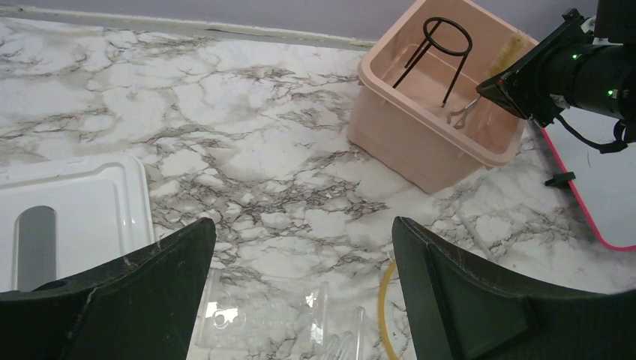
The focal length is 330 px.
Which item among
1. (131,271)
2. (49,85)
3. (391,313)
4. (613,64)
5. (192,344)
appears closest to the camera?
(131,271)

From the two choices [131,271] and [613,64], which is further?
[613,64]

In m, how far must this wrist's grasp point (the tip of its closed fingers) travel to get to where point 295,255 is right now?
0.272

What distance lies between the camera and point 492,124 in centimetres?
50.0

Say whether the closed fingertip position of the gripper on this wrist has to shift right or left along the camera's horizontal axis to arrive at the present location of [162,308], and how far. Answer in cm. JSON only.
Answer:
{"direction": "left", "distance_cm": 4.0}

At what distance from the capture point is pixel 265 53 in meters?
0.560

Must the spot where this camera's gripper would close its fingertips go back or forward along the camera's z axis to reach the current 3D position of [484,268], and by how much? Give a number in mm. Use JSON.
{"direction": "back", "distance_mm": 62}

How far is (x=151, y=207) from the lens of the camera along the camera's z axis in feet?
1.298

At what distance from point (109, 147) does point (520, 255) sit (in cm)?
60.4

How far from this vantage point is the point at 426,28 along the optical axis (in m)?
0.492

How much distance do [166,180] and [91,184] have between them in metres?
0.081

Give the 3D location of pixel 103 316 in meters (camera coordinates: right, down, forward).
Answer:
(-0.047, 0.029, 0.070)

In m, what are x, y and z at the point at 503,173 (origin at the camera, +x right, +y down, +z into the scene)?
(0.317, -0.018, 0.561)

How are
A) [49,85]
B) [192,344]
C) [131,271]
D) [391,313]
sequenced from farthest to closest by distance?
[49,85]
[391,313]
[192,344]
[131,271]

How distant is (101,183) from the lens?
383 mm

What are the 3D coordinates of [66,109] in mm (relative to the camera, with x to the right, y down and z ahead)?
(-340, -98, 428)

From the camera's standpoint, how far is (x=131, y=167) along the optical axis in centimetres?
39.9

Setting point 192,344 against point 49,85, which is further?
point 49,85

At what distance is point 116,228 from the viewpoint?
1.192 ft

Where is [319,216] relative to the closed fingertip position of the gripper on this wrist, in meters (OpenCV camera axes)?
(0.005, 0.025, 0.293)

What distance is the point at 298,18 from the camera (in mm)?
592

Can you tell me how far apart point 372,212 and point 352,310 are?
13.7 cm

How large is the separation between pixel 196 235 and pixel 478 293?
0.098 meters

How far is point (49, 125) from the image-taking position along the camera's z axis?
41.2 cm

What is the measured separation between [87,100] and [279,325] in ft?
1.296

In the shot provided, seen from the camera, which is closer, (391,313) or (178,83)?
(391,313)

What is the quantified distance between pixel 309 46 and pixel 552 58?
394 mm
